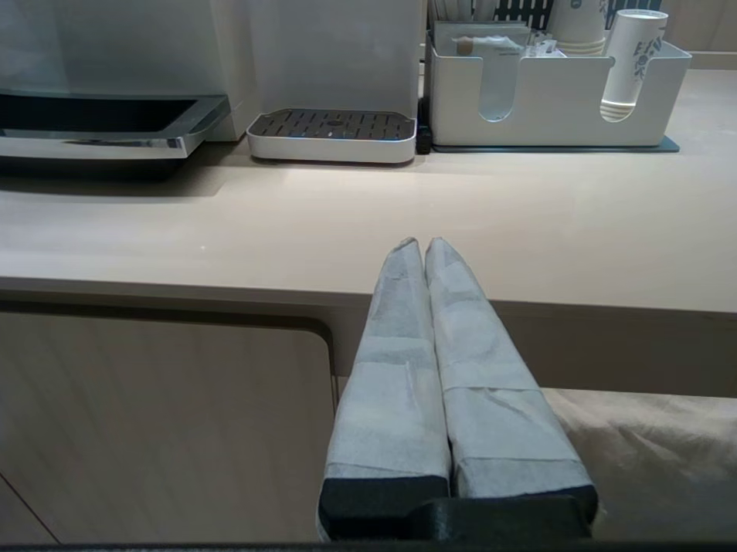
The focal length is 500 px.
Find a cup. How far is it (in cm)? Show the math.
Location: (635, 39)
Edges: (605, 52), (649, 61)
Size in pixels = sqrt((649 - 605)^2 + (61 - 52)^2) = 45 px
Actual size ≈ 4.7 cm
Depth = focal length * actual size / size in pixels = 500 * 4.7 / 45 = 52.2 cm
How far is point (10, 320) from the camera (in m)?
0.416
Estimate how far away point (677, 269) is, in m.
0.394
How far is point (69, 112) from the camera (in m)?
0.532
